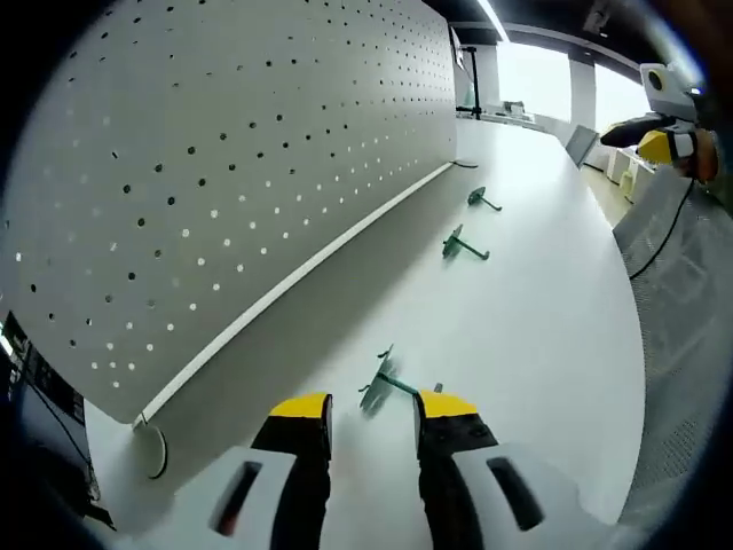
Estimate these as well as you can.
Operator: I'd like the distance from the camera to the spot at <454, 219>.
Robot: 0.292m
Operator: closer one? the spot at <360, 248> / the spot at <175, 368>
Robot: the spot at <175, 368>
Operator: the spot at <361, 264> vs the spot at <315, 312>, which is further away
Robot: the spot at <361, 264>
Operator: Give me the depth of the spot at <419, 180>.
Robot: 0.384m
